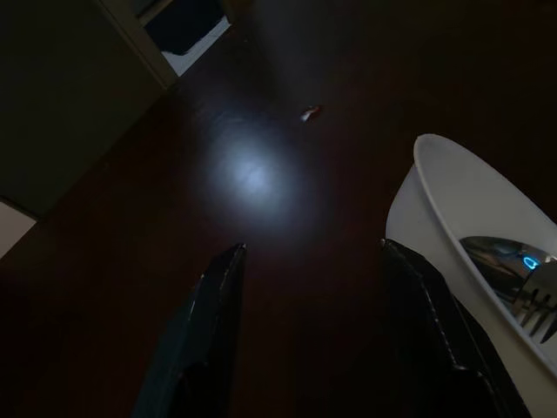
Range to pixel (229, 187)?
Depth: 32.4 centimeters.
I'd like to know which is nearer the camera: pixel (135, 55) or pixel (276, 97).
Pixel (276, 97) sits closer.
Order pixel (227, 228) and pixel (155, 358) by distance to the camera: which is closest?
Pixel (155, 358) is in front.
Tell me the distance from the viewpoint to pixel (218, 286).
About 8.4 centimeters.
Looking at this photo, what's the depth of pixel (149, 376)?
I'd estimate 6.5 centimeters.
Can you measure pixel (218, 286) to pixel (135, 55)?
99.0 centimeters or so.
